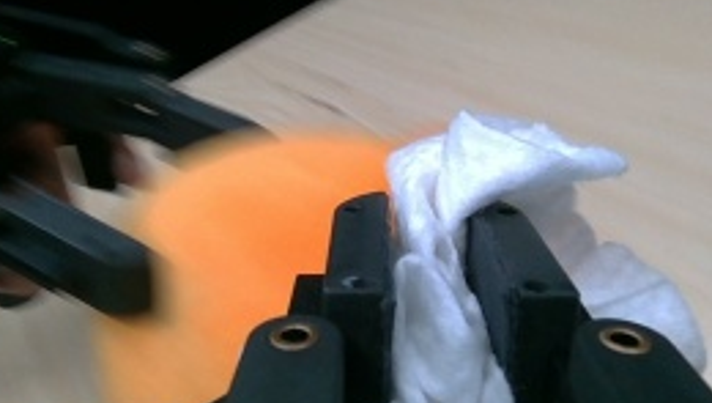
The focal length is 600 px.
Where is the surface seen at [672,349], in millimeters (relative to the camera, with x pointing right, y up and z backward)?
(34, -16, -64)

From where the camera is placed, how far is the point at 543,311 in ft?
0.239

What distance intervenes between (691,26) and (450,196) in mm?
338

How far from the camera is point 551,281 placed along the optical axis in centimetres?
7.5

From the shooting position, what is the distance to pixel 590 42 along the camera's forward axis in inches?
14.85

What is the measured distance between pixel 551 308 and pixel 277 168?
88 mm

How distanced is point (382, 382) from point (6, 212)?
10.5 cm

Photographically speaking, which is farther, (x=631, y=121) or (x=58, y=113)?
(x=631, y=121)

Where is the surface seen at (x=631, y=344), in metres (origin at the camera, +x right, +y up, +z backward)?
(0.031, -0.016, -0.066)

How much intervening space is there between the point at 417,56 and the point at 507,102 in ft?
0.344

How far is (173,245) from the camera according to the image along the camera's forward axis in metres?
0.134

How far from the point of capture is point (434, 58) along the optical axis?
423mm

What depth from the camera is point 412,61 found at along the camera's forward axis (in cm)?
42.8

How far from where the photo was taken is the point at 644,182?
0.876 ft

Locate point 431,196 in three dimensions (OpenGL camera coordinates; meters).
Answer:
(0.013, 0.001, -0.106)

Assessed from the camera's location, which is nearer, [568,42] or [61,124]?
[61,124]

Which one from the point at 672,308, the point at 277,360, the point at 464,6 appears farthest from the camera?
the point at 464,6

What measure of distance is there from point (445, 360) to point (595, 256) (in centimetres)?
3.9

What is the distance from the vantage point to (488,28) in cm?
43.4

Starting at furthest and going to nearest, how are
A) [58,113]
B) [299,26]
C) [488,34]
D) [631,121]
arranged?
[299,26], [488,34], [631,121], [58,113]

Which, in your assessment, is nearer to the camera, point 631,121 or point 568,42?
point 631,121

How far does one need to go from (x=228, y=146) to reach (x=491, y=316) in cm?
10.3

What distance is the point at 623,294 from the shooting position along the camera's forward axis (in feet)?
0.305
